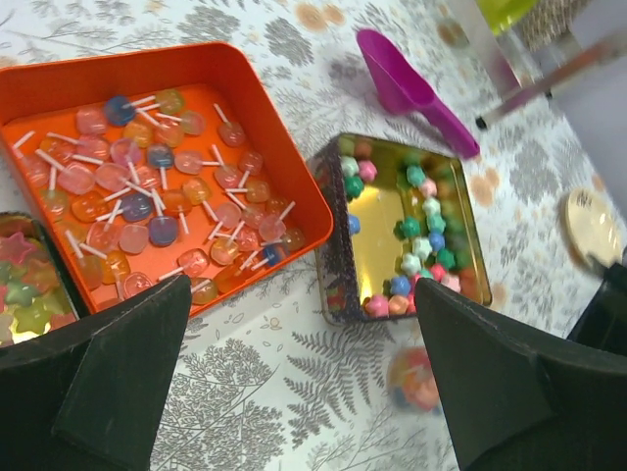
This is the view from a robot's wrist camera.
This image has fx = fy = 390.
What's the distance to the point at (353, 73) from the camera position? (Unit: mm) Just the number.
465

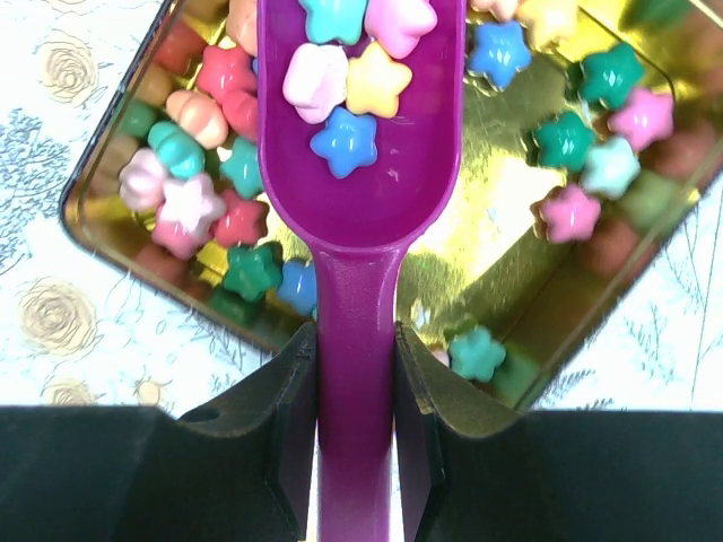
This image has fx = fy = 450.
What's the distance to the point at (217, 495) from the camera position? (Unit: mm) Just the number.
53

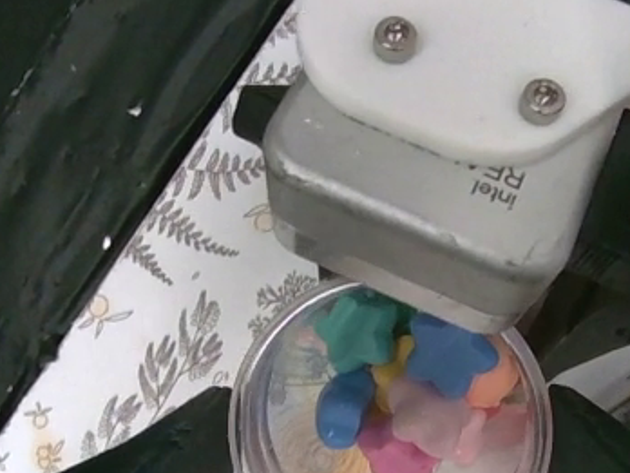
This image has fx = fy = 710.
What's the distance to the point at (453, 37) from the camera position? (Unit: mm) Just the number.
91

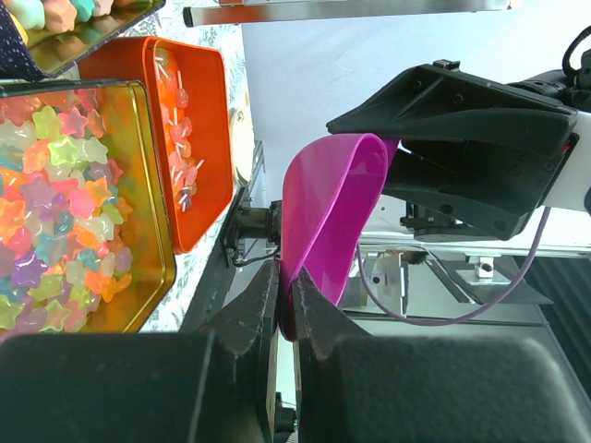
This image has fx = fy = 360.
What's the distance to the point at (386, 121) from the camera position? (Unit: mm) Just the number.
206

